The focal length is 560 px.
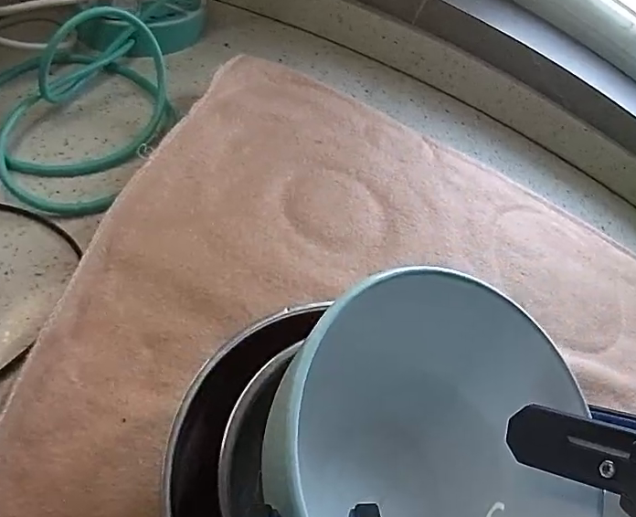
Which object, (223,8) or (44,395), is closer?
(44,395)

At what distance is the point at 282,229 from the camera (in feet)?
1.02

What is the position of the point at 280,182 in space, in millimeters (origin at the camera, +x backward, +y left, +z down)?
(-334, 22, -46)

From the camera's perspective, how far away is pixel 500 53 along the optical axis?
0.50 metres

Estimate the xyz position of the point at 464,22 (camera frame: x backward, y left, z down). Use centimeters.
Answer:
(-49.0, -13.5, -22.9)

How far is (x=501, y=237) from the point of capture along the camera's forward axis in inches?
14.73

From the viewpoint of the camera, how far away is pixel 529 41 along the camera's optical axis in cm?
49.8

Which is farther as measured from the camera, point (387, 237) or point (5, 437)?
point (387, 237)

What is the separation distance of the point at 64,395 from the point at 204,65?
0.31 metres

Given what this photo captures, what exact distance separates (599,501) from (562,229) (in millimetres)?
302

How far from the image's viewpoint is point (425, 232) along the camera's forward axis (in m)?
0.35

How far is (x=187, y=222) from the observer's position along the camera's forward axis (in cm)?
29.2

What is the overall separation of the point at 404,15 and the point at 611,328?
0.34 metres

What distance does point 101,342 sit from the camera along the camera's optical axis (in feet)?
0.79

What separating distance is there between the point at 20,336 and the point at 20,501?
10.0cm

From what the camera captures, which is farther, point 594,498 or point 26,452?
point 26,452

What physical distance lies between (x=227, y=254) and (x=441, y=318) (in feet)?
0.49

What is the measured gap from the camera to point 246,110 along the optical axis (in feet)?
1.18

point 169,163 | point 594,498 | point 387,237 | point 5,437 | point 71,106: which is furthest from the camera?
point 71,106

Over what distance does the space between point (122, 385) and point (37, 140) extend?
0.679ft

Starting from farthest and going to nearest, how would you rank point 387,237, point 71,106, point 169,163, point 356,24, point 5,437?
point 356,24 > point 71,106 > point 387,237 > point 169,163 > point 5,437

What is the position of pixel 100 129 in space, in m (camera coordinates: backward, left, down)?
(-0.366, 0.149, -0.095)

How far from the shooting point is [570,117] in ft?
1.68
